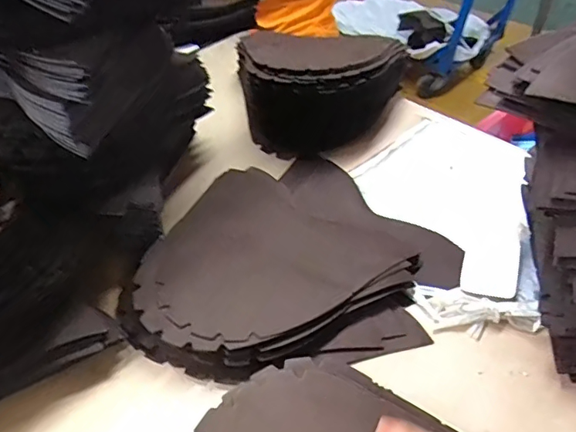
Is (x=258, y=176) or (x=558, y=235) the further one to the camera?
(x=258, y=176)

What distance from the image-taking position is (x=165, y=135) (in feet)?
1.900

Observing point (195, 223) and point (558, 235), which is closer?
point (558, 235)

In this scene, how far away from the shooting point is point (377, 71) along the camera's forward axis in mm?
665

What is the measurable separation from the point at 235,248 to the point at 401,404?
0.758 feet

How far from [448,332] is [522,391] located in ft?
0.261

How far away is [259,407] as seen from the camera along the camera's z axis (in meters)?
0.379

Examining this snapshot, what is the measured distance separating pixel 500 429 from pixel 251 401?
0.214 m

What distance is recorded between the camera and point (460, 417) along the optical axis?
43.2 cm

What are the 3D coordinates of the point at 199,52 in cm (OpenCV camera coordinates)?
(-16.2, -30.1, 91.5)

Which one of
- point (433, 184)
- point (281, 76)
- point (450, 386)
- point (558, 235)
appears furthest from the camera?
point (433, 184)

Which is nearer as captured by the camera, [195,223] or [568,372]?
[568,372]

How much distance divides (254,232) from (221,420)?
0.229 metres

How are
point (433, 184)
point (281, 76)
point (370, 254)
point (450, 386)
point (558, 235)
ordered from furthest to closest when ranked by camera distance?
point (433, 184)
point (281, 76)
point (370, 254)
point (450, 386)
point (558, 235)

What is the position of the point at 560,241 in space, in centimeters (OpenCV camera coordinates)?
(22.1, 2.0, 40.5)

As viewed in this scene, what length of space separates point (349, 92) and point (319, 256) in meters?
0.243

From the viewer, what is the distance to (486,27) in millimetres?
2467

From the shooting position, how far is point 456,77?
2563mm

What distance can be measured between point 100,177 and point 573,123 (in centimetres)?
42.9

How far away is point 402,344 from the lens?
1.565 feet

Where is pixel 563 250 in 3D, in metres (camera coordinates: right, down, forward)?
(0.224, 0.028, 0.405)

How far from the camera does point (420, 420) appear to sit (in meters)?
0.382

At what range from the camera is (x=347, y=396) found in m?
0.386
